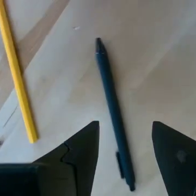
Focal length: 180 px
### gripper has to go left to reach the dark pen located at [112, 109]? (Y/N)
Y.

